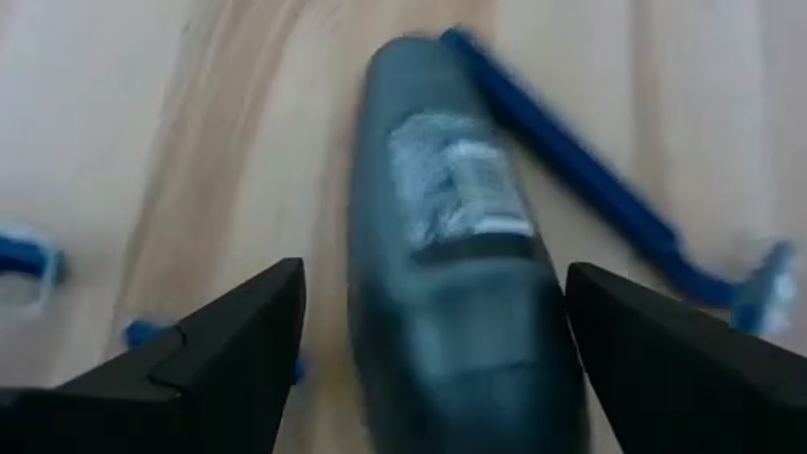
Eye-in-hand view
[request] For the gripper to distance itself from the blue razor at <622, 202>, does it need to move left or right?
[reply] left
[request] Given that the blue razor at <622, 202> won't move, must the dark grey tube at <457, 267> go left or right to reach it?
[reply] right
